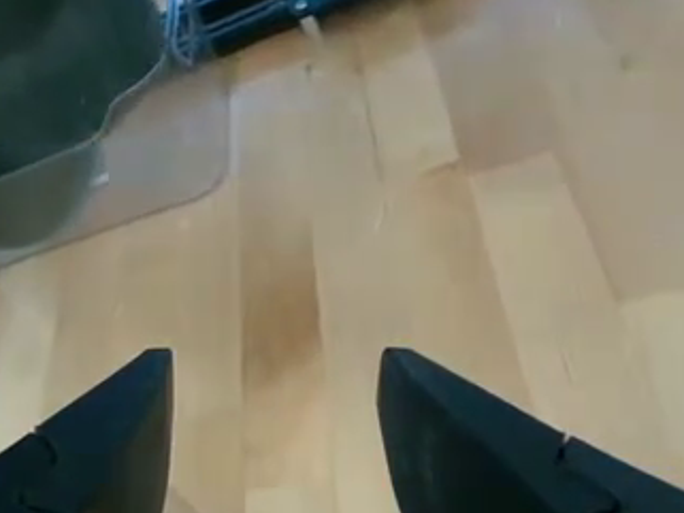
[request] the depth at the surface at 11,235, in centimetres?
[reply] Approx. 49.2 centimetres.
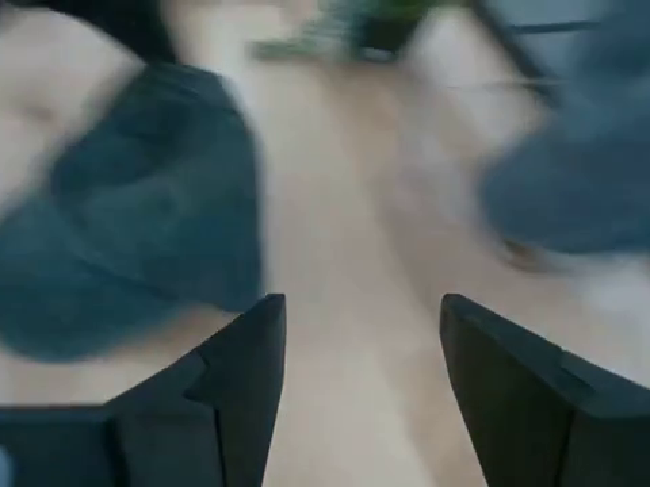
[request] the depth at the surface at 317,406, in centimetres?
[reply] Approx. 28.9 centimetres.
